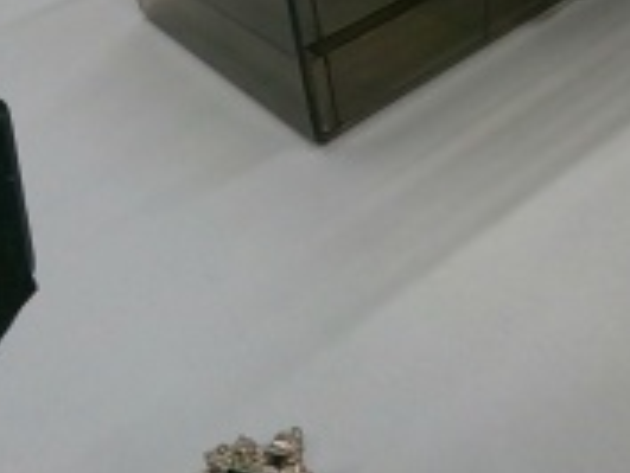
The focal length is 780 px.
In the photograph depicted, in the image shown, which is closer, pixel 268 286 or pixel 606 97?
pixel 268 286

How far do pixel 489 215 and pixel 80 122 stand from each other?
0.16m

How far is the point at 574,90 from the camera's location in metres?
0.27

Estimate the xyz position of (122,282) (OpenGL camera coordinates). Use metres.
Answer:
(-0.058, -0.013, -0.237)

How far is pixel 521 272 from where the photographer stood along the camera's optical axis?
0.21 m

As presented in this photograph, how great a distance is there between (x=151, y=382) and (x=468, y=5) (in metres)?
0.17

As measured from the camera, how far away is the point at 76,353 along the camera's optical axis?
0.724ft

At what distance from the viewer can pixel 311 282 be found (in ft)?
0.74

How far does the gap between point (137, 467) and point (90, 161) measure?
0.412 ft

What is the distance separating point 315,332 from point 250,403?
0.03 metres

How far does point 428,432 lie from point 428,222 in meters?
0.07

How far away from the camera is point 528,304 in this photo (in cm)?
20.8

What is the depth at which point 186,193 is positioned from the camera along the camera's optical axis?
261 mm

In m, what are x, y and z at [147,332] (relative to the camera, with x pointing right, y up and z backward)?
(-0.047, -0.026, -0.222)

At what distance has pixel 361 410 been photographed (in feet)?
0.64

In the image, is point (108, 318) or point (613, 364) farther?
point (108, 318)

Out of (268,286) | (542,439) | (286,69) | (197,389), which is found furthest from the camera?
(286,69)

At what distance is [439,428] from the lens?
0.615 feet

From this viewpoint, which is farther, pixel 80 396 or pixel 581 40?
pixel 581 40

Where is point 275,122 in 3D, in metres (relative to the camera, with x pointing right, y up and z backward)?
(-0.014, 0.042, -0.280)

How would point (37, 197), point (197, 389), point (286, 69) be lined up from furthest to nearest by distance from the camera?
point (37, 197) → point (286, 69) → point (197, 389)

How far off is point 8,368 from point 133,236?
0.05 meters

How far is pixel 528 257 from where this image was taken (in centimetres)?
21.8
